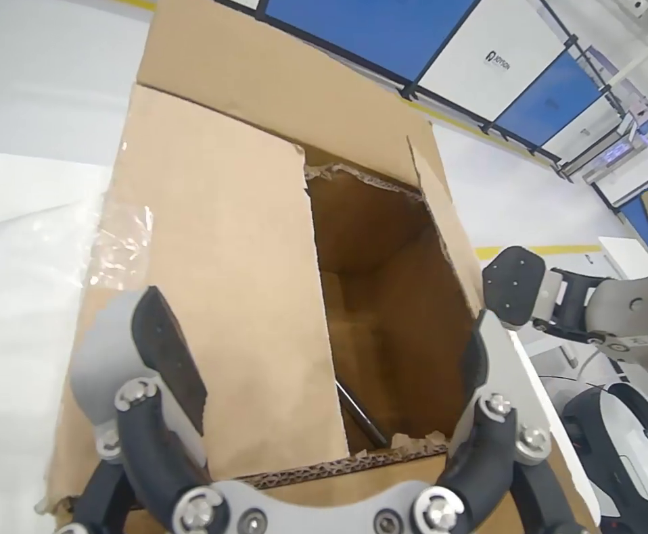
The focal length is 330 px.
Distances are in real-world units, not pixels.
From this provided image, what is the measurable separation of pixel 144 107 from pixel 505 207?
3247 mm

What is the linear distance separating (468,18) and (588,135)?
3.43m

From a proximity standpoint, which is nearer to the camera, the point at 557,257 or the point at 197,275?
the point at 197,275

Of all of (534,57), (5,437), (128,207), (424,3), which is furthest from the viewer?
(534,57)

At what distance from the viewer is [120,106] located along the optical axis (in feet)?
4.04

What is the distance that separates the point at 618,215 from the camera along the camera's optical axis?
18.746ft

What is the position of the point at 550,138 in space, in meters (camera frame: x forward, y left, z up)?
(4.383, -3.041, 1.728)

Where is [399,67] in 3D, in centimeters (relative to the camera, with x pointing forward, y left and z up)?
(269.2, -60.0, 159.8)

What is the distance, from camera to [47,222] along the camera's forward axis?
0.29 meters

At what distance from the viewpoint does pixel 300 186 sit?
237mm

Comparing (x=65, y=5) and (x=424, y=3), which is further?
(x=424, y=3)

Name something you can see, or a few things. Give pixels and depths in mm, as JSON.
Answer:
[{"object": "dark rod", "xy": [362, 413], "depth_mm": 332}]

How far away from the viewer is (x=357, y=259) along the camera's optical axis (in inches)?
16.54

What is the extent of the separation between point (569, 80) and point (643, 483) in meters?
3.93

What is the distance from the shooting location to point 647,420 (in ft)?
4.48

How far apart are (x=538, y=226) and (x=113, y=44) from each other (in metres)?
3.53

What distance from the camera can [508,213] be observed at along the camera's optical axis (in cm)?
288.5

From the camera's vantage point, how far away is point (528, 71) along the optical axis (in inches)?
124.35
